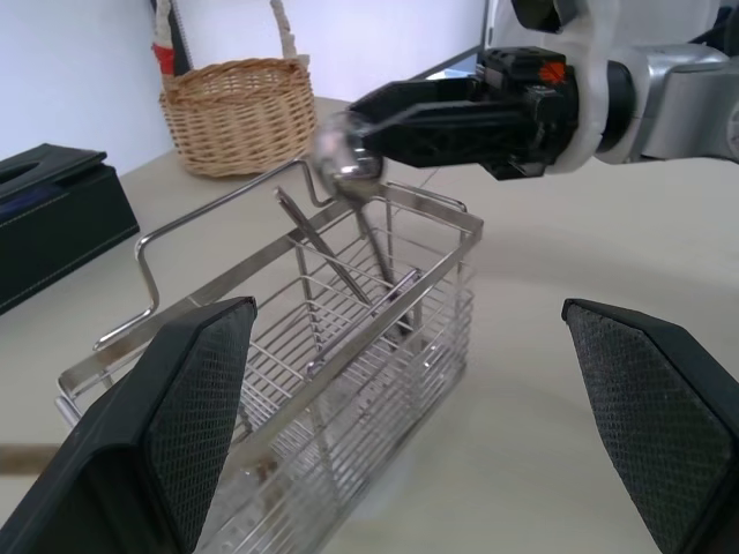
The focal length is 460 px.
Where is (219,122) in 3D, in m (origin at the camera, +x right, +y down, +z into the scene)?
(-0.179, -0.188, 0.545)

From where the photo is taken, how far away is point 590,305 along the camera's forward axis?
93mm

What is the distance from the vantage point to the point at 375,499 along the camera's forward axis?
26.8 cm

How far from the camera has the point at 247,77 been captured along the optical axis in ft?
2.221

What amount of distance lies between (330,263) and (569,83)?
0.147m

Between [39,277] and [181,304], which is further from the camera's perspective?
[39,277]

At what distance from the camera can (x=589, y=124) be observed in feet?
0.688

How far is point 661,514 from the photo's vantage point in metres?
0.070

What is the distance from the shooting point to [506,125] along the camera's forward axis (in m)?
0.198

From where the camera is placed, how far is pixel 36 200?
0.434 metres

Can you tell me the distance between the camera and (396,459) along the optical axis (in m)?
0.285

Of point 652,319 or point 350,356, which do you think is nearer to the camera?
point 652,319

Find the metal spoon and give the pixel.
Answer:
(343, 158)

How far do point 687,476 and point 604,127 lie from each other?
0.192m

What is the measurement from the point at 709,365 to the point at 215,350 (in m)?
0.079

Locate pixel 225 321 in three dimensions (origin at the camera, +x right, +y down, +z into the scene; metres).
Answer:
(-0.027, 0.008, 0.086)

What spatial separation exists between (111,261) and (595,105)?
1.572 ft

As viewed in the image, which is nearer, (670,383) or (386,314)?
(670,383)
